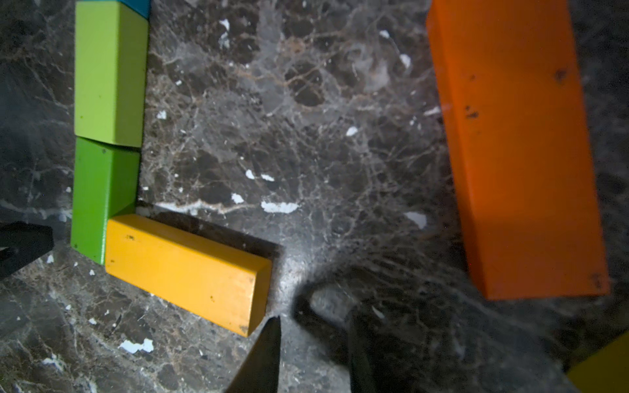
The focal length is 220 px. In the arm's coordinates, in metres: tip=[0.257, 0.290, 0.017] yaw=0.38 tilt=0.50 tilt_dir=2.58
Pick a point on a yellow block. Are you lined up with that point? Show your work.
Yellow block: pixel (201, 274)
Spot straight below the gripper: (317, 319)
Error right in the picture ≈ -0.050 m
Error up in the picture ≈ 0.020 m
Picture right, in the arm's axes = (cos(yaw), sin(yaw)) = (cos(0.38), sin(0.38)) = (0.929, 0.371)
Picture up, in the arm's axes = (-sin(yaw), cos(yaw)) = (-0.371, 0.929)
Move = error right · picture right + error up · picture up = -0.050 · (0.929, 0.371) + 0.020 · (-0.371, 0.929) = (-0.054, 0.000) m
Goal = tip + move = (0.257, 0.290) + (-0.054, 0.000) = (0.203, 0.290) m
Distance to move = √((-0.054)² + 0.000²) = 0.054 m
Lined up (within 0.02 m)? 0.054 ≥ 0.02, so no
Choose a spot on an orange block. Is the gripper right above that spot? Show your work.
Orange block: pixel (501, 45)
Spot straight below the gripper: (317, 319)
Error right in the picture ≈ 0.058 m
Error up in the picture ≈ 0.093 m
Picture right, in the arm's axes = (cos(yaw), sin(yaw)) = (cos(0.38), sin(0.38)) = (0.929, 0.371)
Picture up, in the arm's axes = (-sin(yaw), cos(yaw)) = (-0.371, 0.929)
Move = error right · picture right + error up · picture up = 0.058 · (0.929, 0.371) + 0.093 · (-0.371, 0.929) = (0.019, 0.108) m
Goal = tip + move = (0.257, 0.290) + (0.019, 0.108) = (0.276, 0.398) m
Distance to move = √(0.019² + 0.108²) = 0.110 m
Lined up (within 0.02 m)? 0.110 ≥ 0.02, so no
